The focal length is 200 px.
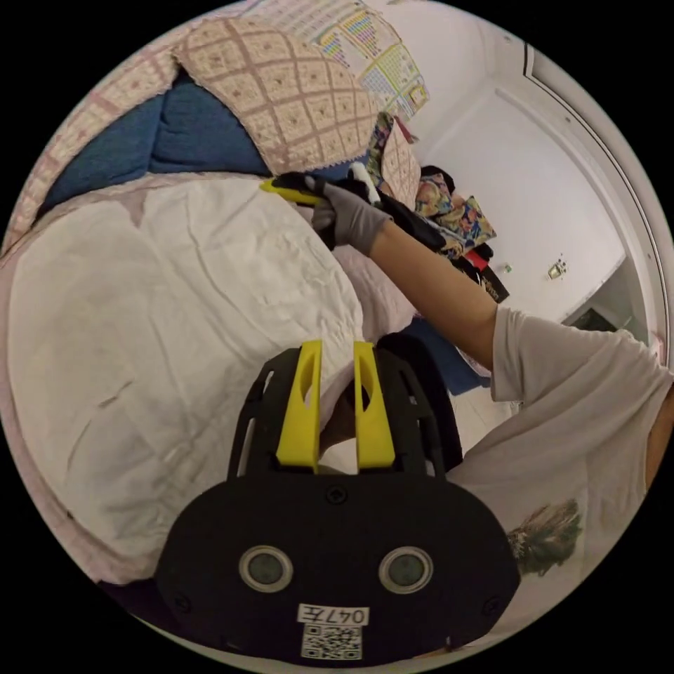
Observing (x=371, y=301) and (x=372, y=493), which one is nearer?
(x=372, y=493)

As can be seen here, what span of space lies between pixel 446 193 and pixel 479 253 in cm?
77.2

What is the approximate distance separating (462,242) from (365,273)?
0.896 metres

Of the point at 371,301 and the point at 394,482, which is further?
the point at 371,301

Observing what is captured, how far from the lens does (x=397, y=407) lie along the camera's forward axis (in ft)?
0.259

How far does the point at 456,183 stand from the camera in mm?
1642

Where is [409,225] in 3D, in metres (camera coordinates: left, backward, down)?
(-0.245, -0.586, -0.402)

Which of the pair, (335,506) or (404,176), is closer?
(335,506)

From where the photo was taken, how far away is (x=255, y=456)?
6.1cm

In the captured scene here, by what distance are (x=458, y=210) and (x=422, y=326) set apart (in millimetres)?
1588

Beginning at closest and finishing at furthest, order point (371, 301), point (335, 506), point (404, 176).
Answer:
point (335, 506) → point (371, 301) → point (404, 176)

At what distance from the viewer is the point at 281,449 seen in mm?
64

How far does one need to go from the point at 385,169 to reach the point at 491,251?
169.6 cm

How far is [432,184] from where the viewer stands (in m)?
1.581

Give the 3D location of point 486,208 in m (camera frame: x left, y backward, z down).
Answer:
(-1.750, -1.618, -1.583)

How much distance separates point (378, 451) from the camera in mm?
64

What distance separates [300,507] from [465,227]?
8.117 feet

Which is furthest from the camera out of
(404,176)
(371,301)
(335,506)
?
(404,176)

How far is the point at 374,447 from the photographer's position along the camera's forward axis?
2.58 inches

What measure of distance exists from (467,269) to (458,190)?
4.392ft

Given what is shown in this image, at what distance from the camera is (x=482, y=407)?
1.783 meters

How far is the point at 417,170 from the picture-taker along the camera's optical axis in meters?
1.357

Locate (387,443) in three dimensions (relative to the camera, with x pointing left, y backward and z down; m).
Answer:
(-0.018, -0.067, 0.037)
